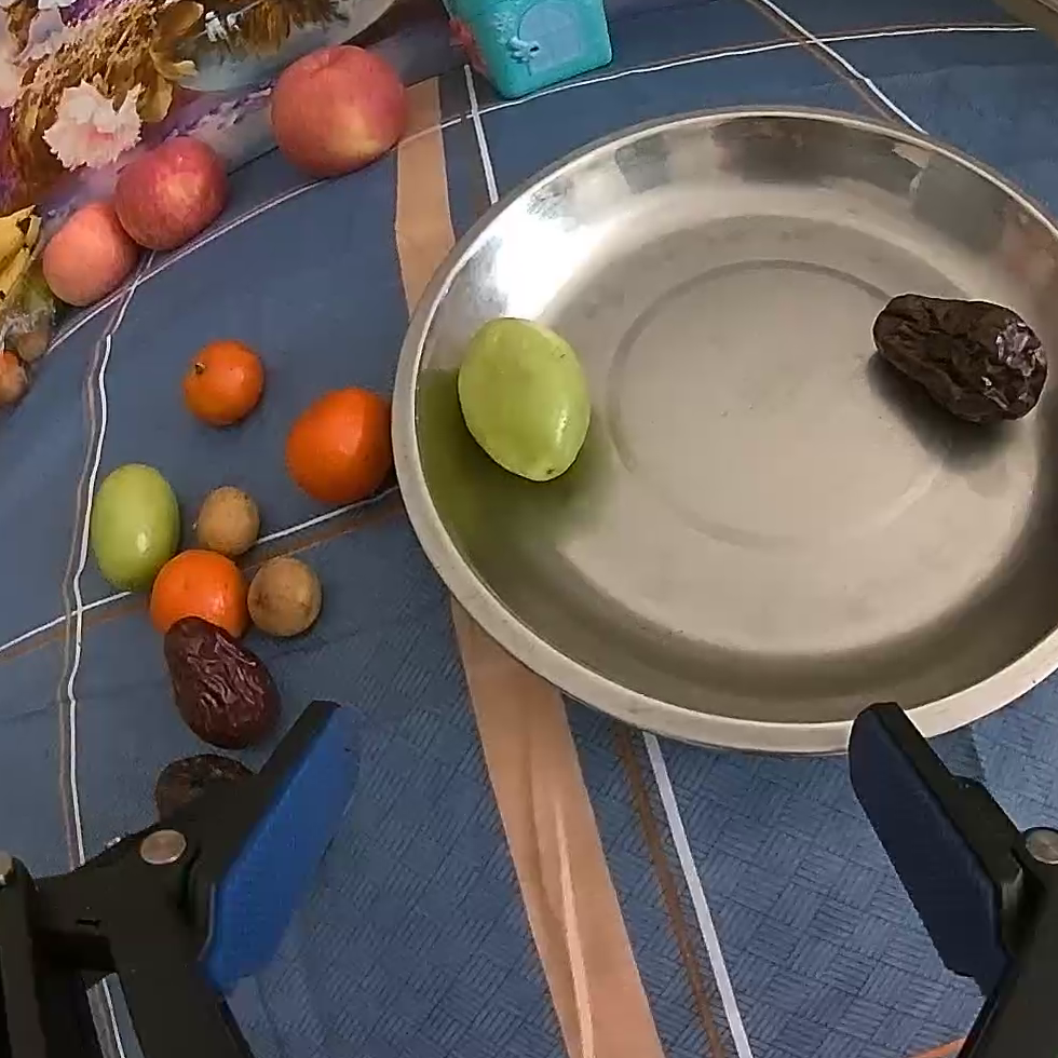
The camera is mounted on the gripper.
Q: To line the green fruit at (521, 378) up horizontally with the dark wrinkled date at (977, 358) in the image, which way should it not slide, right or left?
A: left
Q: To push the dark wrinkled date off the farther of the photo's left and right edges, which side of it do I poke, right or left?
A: right
